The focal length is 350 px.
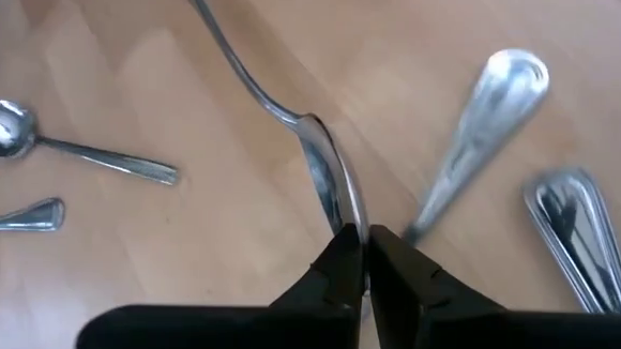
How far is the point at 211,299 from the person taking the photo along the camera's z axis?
166 mm

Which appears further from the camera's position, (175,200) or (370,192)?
(175,200)

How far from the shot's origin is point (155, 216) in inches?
7.48

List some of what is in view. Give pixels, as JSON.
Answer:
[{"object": "spoon", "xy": [324, 180]}]

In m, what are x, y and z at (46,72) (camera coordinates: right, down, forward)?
(-0.192, -0.074, 0.259)

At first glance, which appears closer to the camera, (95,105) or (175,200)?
(175,200)

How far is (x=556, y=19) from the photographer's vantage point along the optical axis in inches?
4.68

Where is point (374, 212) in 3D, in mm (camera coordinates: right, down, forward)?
(25, 15, 137)

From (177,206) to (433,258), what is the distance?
5.12 inches

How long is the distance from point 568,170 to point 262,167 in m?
0.12

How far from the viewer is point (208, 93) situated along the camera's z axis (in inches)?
7.33

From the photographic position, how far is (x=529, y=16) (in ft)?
0.40

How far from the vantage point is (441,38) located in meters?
0.14

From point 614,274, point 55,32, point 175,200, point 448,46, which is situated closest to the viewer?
point 614,274

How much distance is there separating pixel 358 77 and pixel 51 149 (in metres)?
0.22

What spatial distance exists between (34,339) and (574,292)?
29.1 centimetres

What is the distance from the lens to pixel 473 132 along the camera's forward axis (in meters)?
0.12

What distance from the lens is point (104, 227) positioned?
20.7 centimetres
